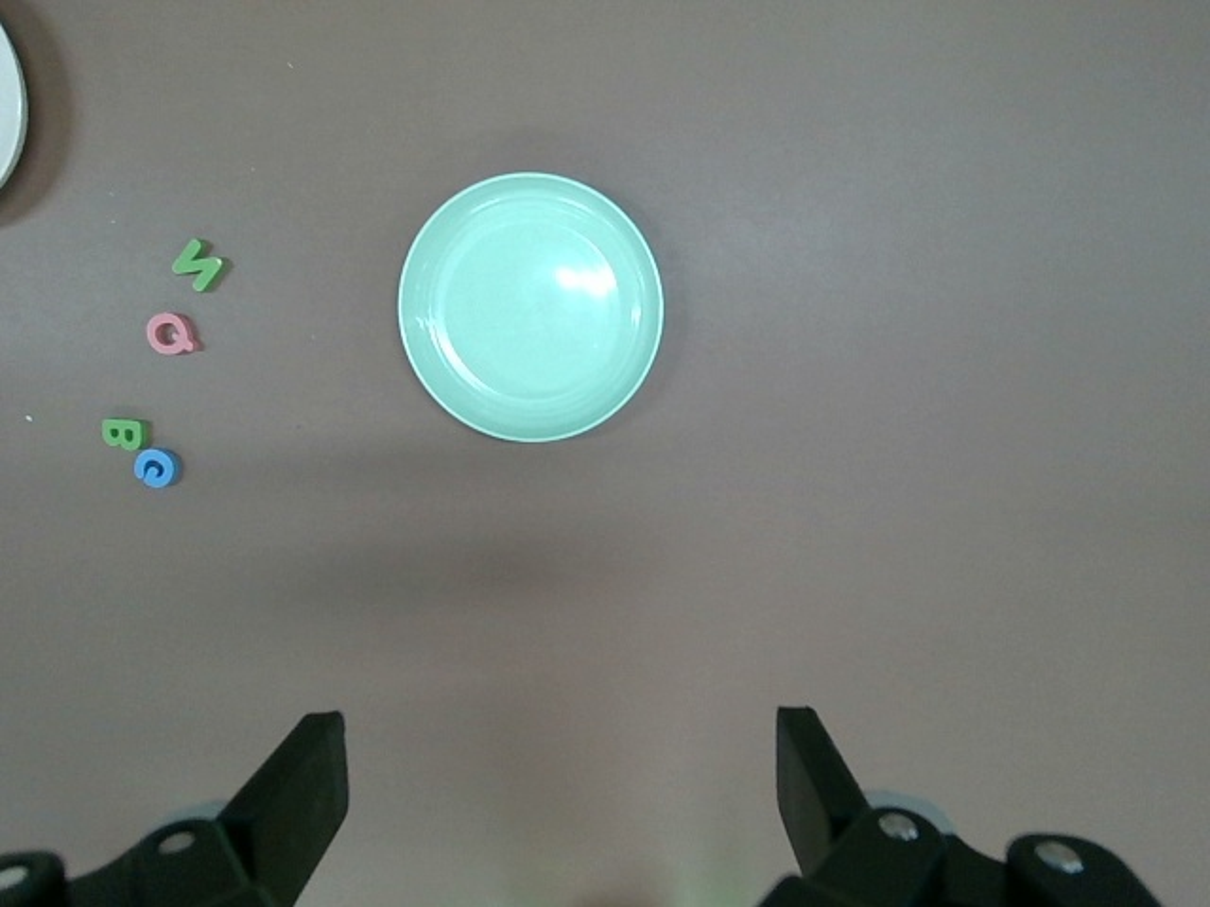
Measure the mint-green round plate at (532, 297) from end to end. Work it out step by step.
Real span ≈ 19.7 cm
Edges: (531, 174), (531, 441)
Span in the image = 441 - 174 = 267 px
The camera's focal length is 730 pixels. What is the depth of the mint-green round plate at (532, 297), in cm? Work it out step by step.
Distance from the camera = focal length × real span / span in the image = 730 × 19.7 / 267 = 53.9 cm
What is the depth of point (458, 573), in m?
0.608
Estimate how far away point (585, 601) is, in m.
0.611
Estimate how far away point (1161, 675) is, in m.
0.614
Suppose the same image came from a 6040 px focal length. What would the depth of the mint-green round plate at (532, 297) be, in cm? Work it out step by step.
Distance from the camera = focal length × real span / span in the image = 6040 × 19.7 / 267 = 445.6 cm
